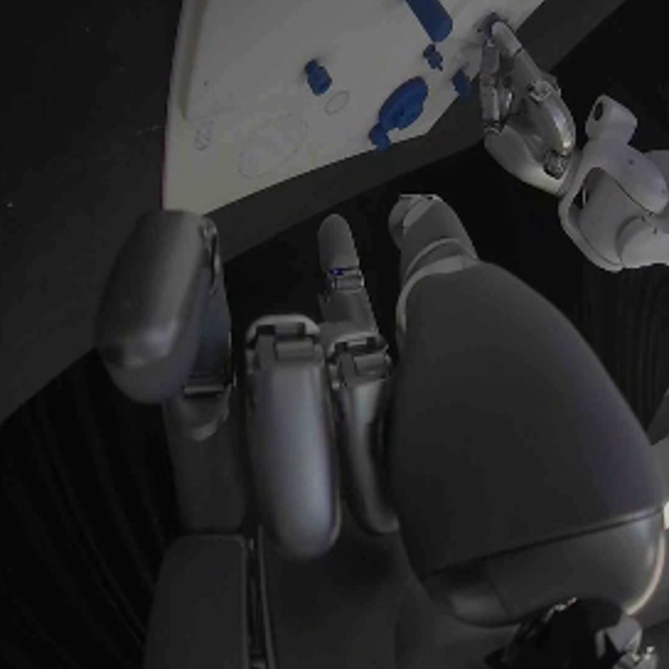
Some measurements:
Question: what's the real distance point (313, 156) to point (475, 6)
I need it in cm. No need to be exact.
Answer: approx. 21 centimeters

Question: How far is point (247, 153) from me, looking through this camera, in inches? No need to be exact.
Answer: approx. 10 inches

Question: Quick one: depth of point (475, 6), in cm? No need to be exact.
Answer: approx. 23 centimeters

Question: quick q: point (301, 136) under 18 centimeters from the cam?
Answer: no

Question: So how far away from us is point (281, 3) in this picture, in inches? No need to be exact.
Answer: approx. 5 inches

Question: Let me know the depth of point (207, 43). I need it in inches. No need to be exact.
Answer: approx. 5 inches

